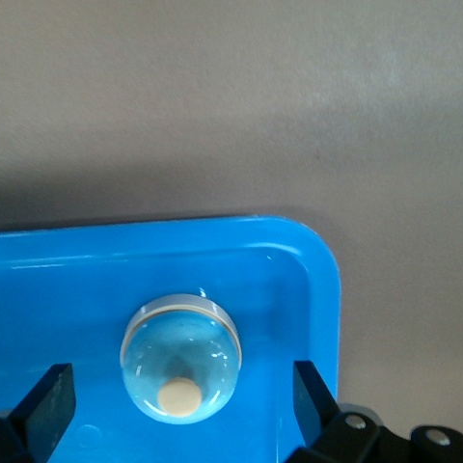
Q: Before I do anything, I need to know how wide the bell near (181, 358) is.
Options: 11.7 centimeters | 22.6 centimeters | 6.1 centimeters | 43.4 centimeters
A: 6.1 centimeters
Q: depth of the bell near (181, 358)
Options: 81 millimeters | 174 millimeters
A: 174 millimeters
